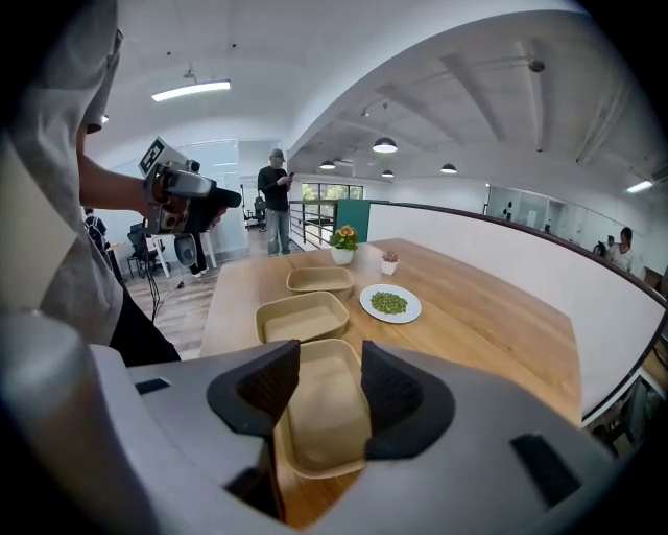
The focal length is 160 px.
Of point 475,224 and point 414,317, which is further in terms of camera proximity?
point 475,224

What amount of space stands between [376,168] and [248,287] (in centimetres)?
719.2

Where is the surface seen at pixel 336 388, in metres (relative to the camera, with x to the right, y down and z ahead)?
(0.003, 0.186, 0.200)

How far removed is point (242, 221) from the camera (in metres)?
3.023

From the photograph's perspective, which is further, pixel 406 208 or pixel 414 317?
pixel 406 208

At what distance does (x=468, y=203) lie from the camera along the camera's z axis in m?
4.092

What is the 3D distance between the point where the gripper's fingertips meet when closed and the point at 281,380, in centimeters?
4.1

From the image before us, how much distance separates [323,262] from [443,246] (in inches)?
26.08

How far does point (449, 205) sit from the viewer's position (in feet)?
15.360

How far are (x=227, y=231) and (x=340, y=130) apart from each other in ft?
13.972

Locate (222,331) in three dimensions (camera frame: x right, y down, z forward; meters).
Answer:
(-0.238, 0.144, 0.280)

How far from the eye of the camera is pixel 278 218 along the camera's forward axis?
2.169m

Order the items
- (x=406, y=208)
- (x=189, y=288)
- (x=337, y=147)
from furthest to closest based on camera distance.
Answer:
1. (x=337, y=147)
2. (x=189, y=288)
3. (x=406, y=208)

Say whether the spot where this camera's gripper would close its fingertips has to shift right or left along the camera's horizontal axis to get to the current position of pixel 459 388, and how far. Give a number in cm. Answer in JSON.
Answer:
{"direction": "right", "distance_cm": 5.8}

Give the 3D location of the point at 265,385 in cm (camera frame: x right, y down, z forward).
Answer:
(-3.7, 6.4, 6.8)

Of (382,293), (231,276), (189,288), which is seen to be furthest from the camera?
(189,288)

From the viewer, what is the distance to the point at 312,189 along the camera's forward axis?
19.168 feet

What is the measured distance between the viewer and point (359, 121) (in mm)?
3384

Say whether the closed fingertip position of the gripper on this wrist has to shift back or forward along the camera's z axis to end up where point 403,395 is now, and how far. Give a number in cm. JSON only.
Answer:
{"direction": "back", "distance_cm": 4.5}

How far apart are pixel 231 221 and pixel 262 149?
1.902 m

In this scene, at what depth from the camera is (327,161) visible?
5129 mm

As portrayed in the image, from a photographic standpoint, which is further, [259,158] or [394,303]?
[259,158]

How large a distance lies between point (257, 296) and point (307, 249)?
8.413ft

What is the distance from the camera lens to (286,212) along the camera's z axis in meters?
2.192

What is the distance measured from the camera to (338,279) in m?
0.467

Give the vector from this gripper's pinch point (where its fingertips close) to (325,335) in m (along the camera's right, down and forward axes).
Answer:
(-0.009, 0.069, 0.147)

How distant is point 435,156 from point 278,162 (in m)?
5.566
